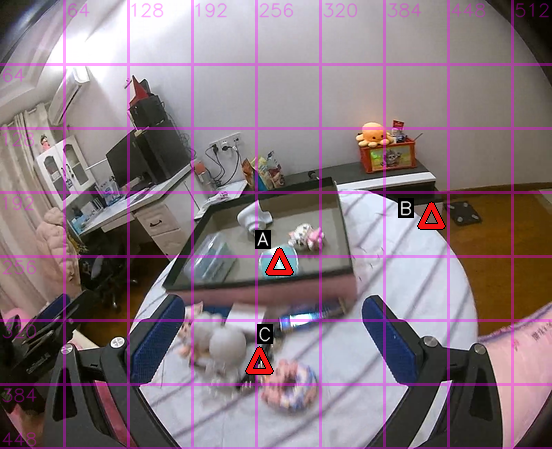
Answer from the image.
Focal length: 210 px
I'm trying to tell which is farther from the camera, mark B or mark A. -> Looks like mark B.
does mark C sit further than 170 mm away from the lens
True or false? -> True
